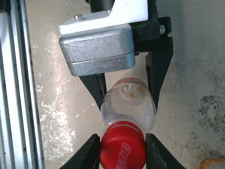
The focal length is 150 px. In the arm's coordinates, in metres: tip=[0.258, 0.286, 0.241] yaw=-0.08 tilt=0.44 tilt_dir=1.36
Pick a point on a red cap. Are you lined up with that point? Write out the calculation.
Red cap: pixel (122, 154)
Going straight down, the gripper lands at: (121, 138)
Offset right in the picture ≈ 0.001 m
Offset up in the picture ≈ -0.007 m
Picture right, in the arm's axes = (cos(yaw), sin(yaw)) = (cos(-0.08), sin(-0.08)) = (0.997, -0.080)
Picture up, in the arm's axes = (-sin(yaw), cos(yaw)) = (0.080, 0.997)
Move = offset right × picture right + offset up × picture up = 0.001 × (0.997, -0.080) + (-0.007) × (0.080, 0.997) = (0.000, -0.007) m
Target = tip + move = (0.258, 0.286) + (0.000, -0.007) = (0.258, 0.279) m
Length of the move = √(0.000² + (-0.007)²) = 0.007 m
Lined up (within 0.02 m)? 0.007 < 0.02, so yes
